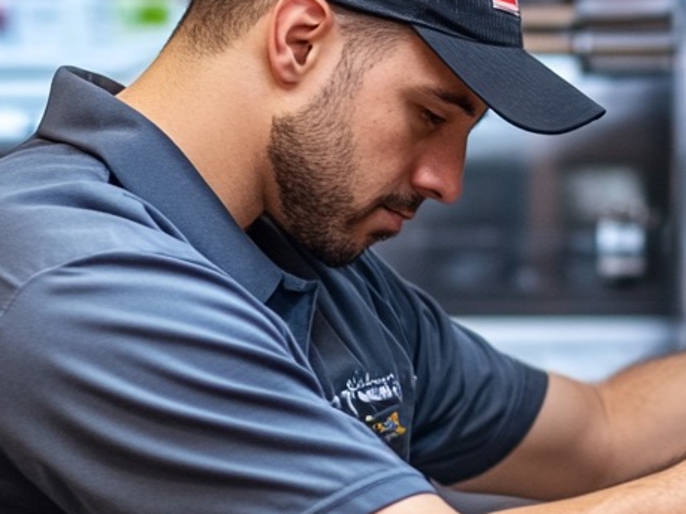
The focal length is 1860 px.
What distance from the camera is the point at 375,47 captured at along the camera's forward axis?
76.0 inches

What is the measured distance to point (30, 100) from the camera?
4.29 m

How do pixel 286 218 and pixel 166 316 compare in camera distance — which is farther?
pixel 286 218

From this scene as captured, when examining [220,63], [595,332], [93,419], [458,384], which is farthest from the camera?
[595,332]

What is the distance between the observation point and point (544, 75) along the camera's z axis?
6.53 feet

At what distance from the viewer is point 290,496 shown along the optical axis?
1.60m

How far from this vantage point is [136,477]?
1.64 meters

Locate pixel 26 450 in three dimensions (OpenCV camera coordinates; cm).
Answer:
(-28, 17, 171)

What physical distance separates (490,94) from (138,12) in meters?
2.36

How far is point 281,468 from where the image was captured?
1.61 meters

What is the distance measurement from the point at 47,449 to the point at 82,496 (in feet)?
0.18

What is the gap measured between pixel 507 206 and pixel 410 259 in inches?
9.9

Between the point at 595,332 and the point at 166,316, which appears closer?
the point at 166,316

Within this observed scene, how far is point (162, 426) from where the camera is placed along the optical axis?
1629mm

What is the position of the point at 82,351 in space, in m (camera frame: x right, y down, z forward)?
(-0.22, 0.08, 1.67)

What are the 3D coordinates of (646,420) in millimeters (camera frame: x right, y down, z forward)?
(402, 218, 2453)

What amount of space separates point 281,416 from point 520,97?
0.48 metres

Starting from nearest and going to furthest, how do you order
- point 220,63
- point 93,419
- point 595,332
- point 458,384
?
point 93,419 < point 220,63 < point 458,384 < point 595,332

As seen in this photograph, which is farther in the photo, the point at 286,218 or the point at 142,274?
the point at 286,218

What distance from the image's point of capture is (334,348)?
2.13 m

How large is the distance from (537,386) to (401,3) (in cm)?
77

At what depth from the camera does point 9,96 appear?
4.27 metres

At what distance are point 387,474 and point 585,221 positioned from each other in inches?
103
